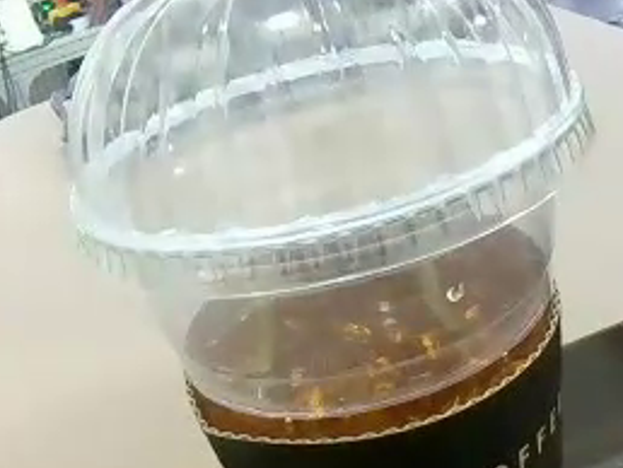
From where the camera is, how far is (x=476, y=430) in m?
0.137

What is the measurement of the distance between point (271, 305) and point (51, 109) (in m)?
0.882

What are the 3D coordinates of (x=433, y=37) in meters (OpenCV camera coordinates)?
(0.016, -0.028, 0.119)

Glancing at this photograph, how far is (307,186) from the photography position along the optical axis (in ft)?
0.383

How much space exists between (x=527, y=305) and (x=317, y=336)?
0.035 metres

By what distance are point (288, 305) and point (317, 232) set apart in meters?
0.013

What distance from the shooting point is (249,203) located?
0.387 feet

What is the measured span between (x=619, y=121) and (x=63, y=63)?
2.166m

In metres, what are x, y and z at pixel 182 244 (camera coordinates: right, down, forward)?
(-0.018, 0.001, 0.120)

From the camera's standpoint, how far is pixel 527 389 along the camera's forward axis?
14.1 centimetres

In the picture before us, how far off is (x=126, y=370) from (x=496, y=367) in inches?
11.61

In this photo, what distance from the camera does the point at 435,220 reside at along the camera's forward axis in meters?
0.115

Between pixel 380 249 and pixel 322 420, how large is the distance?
0.111ft

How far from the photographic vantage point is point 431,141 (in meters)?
0.116

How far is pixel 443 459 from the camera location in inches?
5.44

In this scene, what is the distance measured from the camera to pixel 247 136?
119mm

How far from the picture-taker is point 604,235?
1.315 feet

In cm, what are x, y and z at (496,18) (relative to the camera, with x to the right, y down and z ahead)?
(2.6, -3.2, 12.3)
